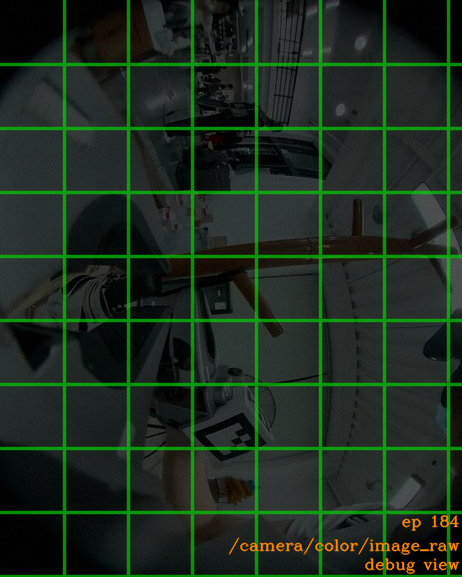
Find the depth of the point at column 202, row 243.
Depth: 1.52 m.
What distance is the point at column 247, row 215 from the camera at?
It's roughly 2.16 m from the lens.
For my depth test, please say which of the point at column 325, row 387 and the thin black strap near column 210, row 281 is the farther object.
The point at column 325, row 387 is further away.
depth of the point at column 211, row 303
I'd say 1.24 m.
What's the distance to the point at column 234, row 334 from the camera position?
Roughly 1.95 m.
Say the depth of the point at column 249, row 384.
1.37 m from the camera.
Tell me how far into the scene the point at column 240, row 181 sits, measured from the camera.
2.36 m or so.
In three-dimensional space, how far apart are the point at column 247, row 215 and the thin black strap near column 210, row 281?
It comes to 2.40 m.
